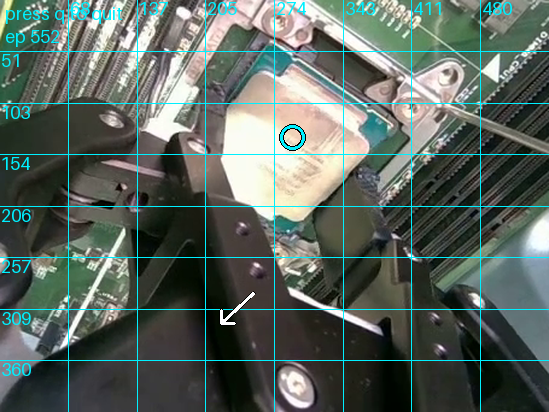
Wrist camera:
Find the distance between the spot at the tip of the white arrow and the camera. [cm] roughly 7 cm
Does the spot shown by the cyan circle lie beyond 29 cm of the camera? nope
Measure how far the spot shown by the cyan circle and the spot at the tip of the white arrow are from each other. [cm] roughly 8 cm
